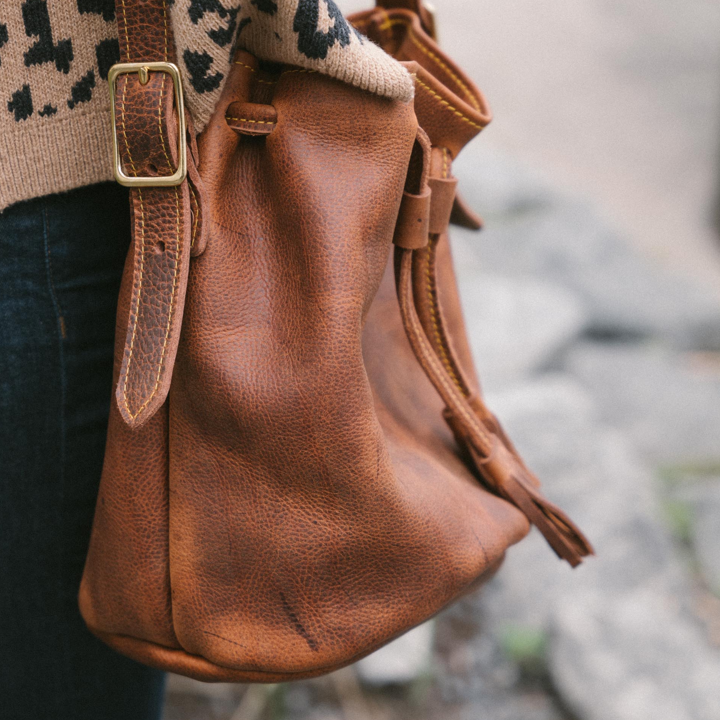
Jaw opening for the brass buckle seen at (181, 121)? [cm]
3.0 cm wide.
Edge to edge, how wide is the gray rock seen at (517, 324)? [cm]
Somewhere near 13.0 cm.
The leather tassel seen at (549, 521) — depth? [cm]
Looks like 95.0 cm.
